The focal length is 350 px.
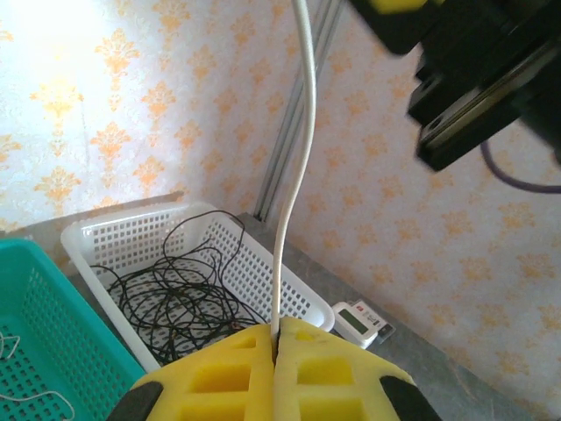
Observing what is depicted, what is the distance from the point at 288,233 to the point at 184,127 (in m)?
0.417

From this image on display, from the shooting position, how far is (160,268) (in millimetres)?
604

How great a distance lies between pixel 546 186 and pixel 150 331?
0.659 m

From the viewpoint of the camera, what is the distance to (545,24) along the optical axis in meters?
0.084

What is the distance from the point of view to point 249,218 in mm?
864

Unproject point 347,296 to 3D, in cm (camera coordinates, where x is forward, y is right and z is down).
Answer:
(71.7, 14.8, 17.8)

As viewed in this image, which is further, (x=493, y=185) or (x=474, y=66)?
(x=493, y=185)

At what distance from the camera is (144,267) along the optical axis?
0.606 m

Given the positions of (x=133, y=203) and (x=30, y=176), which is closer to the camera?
(x=30, y=176)

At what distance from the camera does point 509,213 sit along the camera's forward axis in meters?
0.595

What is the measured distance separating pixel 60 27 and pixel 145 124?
0.554ft

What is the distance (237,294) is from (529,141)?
1.800 feet

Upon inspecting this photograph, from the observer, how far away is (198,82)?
0.566m

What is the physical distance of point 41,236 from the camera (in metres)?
0.497

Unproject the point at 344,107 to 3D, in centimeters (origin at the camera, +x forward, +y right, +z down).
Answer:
(73.2, 14.4, -22.1)

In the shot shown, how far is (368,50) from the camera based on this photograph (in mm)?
675

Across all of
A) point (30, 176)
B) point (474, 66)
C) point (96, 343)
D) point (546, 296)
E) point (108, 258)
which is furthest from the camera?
point (546, 296)
